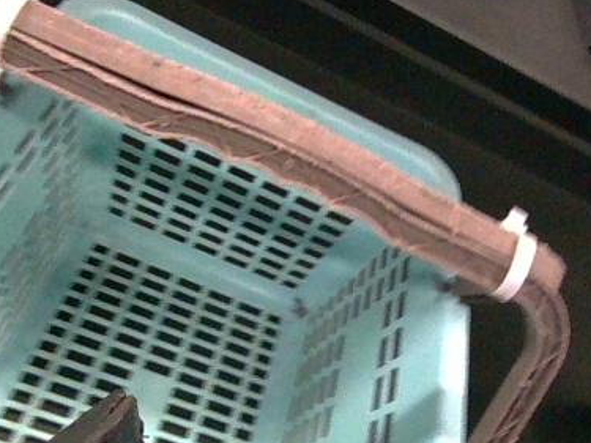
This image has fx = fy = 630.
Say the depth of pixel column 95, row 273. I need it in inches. 19.9 in.
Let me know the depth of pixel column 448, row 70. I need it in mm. 814 mm.
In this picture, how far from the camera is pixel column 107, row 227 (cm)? 52.1 cm.
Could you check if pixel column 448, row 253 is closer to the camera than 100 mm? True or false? False.
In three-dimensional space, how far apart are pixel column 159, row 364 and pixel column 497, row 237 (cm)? 31.5 cm.
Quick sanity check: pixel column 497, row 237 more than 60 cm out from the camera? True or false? False.
